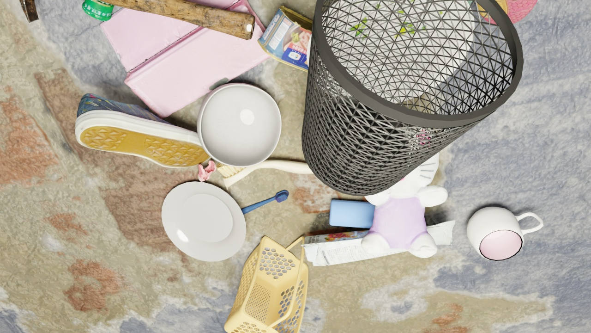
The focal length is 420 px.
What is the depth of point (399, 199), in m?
0.65
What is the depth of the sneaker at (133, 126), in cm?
67.4
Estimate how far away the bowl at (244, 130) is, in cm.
68.4
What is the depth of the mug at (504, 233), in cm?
75.3
